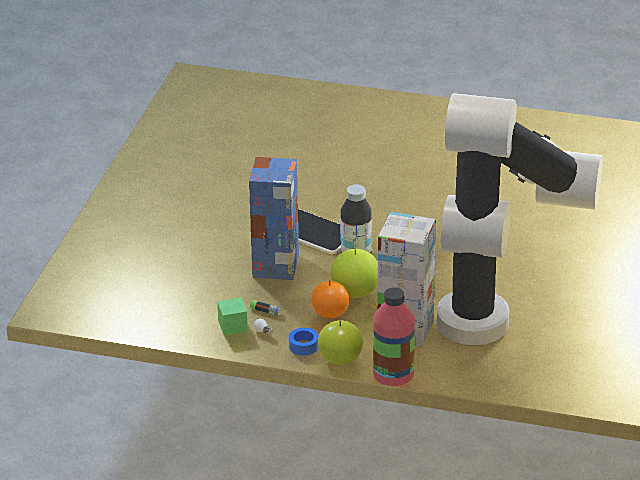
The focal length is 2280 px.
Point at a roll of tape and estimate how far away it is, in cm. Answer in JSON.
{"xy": [303, 347], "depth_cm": 354.3}
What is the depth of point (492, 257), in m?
3.512
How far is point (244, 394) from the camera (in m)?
4.483
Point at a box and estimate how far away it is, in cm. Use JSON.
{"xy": [409, 266], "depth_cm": 348.6}
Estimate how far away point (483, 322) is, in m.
3.559
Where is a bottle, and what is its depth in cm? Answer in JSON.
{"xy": [356, 221], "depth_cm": 370.3}
